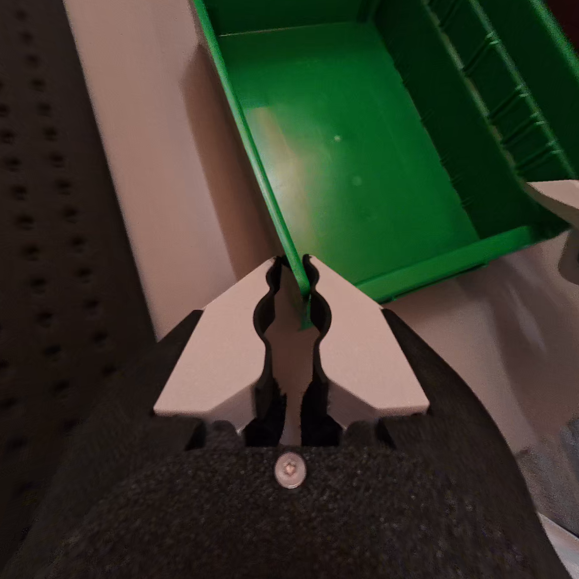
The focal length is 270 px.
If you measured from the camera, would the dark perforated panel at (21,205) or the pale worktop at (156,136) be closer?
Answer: Going with the dark perforated panel.
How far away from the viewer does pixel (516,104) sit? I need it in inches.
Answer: About 7.3 inches.
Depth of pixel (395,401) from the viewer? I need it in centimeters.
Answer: 6.6 centimeters from the camera.
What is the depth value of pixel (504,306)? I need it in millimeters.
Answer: The depth is 233 millimeters.
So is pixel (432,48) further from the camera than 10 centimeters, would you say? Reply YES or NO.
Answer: YES
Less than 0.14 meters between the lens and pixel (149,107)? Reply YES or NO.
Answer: NO
